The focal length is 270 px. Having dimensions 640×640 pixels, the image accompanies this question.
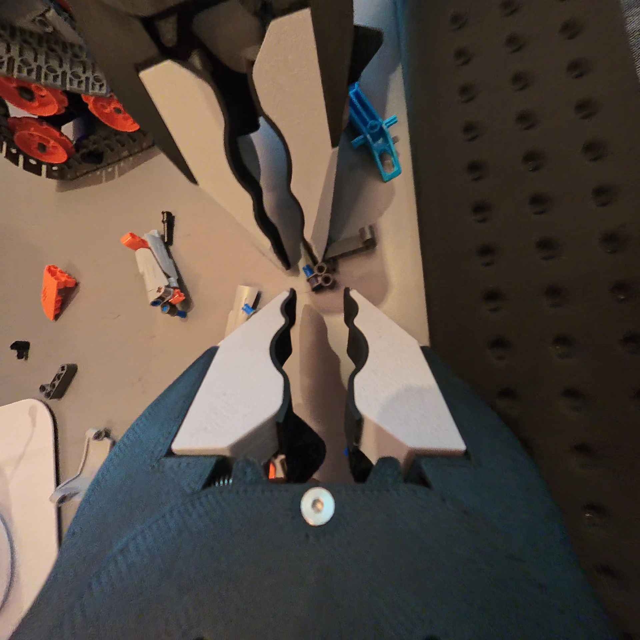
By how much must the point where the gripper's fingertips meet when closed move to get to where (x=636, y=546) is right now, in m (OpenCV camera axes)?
(0.117, 0.099, -0.052)

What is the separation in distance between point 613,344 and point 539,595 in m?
0.12

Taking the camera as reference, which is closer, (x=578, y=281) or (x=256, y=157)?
(x=578, y=281)

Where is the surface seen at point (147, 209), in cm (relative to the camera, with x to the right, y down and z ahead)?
(-13.8, -8.8, 21.5)

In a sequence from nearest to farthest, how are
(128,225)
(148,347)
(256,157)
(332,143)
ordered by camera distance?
1. (332,143)
2. (256,157)
3. (148,347)
4. (128,225)

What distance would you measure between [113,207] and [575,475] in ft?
1.11

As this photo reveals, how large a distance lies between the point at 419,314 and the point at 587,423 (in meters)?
0.08

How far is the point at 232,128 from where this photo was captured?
0.12 metres

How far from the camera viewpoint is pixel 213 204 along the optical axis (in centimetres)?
19.8

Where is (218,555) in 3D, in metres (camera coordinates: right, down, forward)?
(-0.016, 0.038, 0.043)

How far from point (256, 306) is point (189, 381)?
10.3 cm

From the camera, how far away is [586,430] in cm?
10.8

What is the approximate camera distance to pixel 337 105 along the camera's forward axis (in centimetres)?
10.3

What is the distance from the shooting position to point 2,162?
27.5 cm

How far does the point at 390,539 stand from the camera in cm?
4.5

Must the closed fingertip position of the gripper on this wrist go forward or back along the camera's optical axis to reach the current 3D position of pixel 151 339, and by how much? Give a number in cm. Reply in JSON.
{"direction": "forward", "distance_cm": 4.6}

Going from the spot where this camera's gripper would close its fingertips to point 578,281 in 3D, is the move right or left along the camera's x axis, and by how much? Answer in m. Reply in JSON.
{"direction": "right", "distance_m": 0.110}

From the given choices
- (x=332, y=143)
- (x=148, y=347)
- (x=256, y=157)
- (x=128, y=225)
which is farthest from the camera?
(x=128, y=225)

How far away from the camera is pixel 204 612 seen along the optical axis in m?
0.04

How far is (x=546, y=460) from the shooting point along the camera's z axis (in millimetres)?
110

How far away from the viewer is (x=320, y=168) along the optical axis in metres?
0.12

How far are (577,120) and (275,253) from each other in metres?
0.15

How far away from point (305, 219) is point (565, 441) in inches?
5.85

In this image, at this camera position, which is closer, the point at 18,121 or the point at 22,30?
the point at 22,30

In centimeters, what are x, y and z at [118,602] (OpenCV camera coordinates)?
(-2.9, 4.1, 3.9)

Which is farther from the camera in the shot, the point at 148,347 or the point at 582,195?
the point at 148,347

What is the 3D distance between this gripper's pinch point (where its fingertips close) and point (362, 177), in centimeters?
8.1
